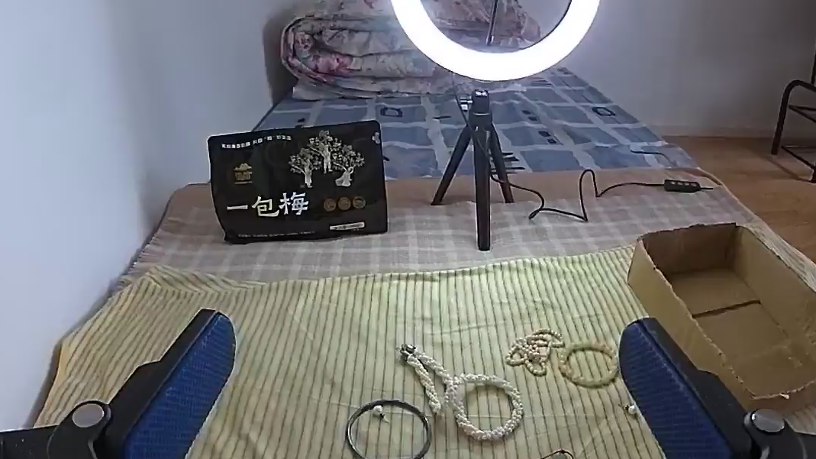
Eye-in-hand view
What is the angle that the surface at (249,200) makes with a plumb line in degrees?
18 degrees.
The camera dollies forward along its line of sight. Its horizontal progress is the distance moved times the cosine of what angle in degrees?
30 degrees.
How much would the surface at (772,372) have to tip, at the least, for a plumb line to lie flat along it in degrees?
87 degrees.
